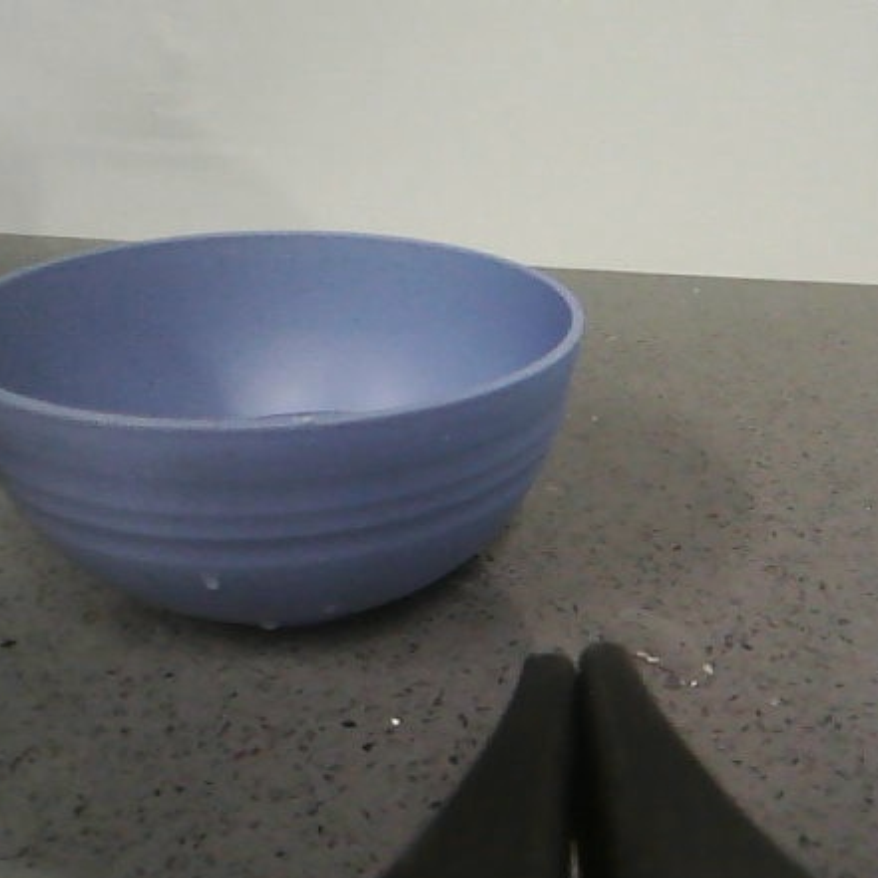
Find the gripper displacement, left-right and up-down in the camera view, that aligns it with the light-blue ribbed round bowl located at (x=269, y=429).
left 5.7 centimetres and up 1.3 centimetres
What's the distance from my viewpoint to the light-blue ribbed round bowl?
approx. 17.9 centimetres
